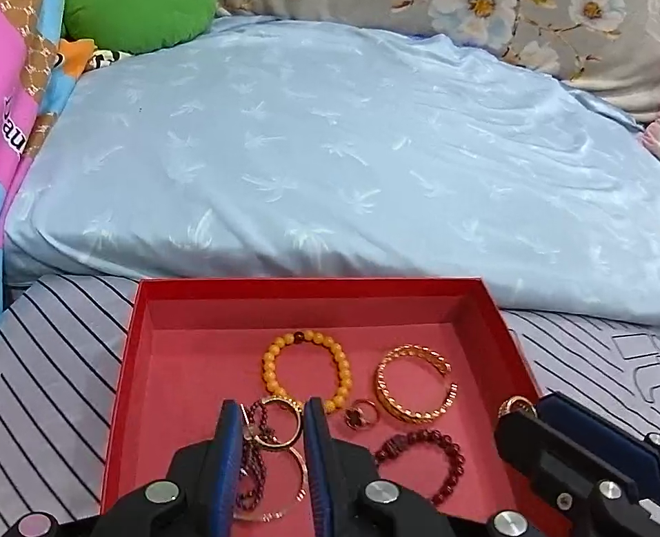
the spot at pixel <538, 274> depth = 35 cm.
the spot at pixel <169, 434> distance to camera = 22 cm.
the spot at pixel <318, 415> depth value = 11 cm.
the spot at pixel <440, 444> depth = 25 cm.
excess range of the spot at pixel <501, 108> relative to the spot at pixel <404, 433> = 44 cm.
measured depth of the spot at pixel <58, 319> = 27 cm.
